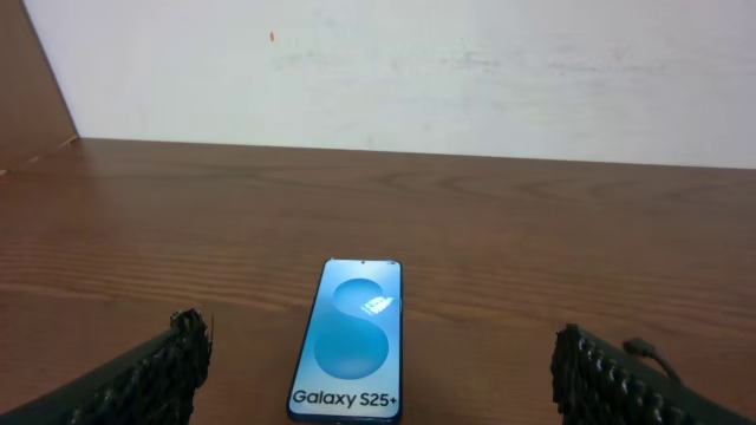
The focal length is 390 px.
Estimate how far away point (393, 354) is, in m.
0.281
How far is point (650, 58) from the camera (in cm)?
52.5
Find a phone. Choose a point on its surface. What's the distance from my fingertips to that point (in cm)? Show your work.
Where the fingertips would meet: at (376, 348), depth ~ 9.5 cm
Phone: at (345, 390), depth ~ 25.7 cm
Forward = object depth - fingertip depth = 25.7 - 9.5 = 16.2 cm
Right of the fingertips ~ -2.3 cm
Down from the fingertips ~ 8.5 cm
Total distance = sqrt(forward**2 + right**2 + down**2) = sqrt(16.2**2 + (-2.3)**2 + 8.5**2) = 18.4 cm
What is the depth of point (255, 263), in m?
0.377
